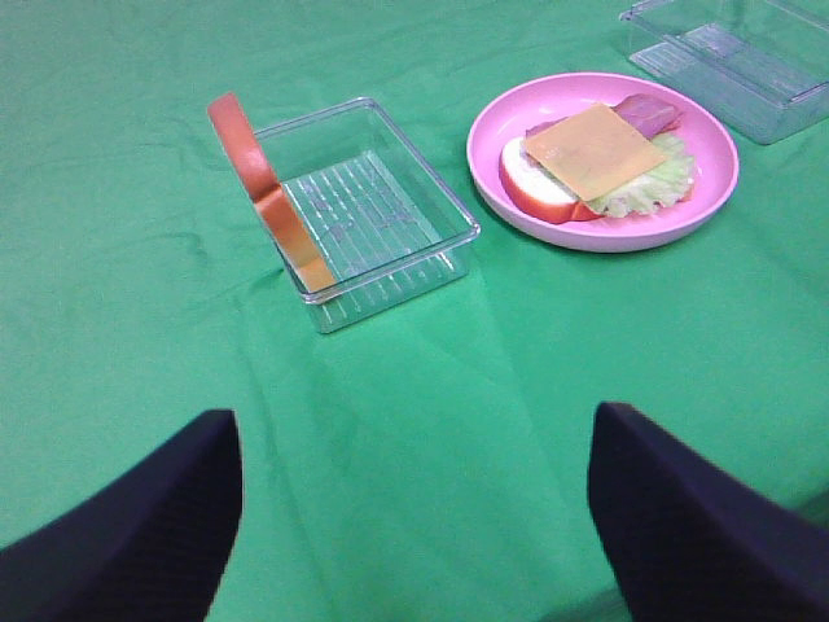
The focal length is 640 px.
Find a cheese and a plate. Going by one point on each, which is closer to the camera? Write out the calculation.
Cheese: pixel (593, 152), depth ≈ 50.9 cm
Plate: pixel (557, 96), depth ≈ 58.3 cm
Compare the depths: 50.9 < 58.3
Closer: cheese
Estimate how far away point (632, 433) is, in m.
0.103
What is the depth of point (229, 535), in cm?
11.4
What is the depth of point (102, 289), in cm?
48.5
